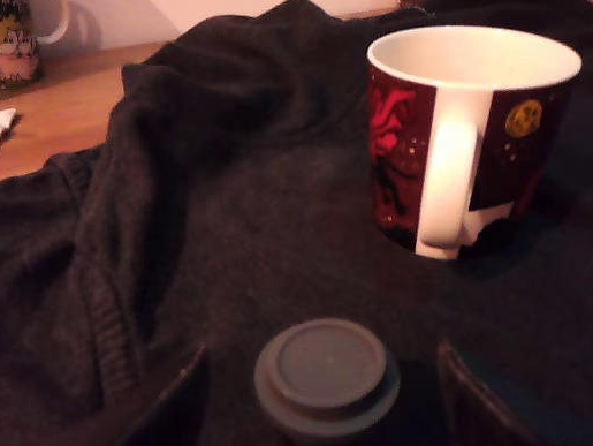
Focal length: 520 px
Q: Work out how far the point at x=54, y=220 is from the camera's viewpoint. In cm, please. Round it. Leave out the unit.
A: 24
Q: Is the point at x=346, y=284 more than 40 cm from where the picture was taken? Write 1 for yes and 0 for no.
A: 0
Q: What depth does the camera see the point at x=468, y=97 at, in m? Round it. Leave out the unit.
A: 0.18
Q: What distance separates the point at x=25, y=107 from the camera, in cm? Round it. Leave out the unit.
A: 37
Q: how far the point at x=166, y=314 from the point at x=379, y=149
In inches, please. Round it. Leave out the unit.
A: 4
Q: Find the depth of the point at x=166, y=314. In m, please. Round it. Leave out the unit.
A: 0.19
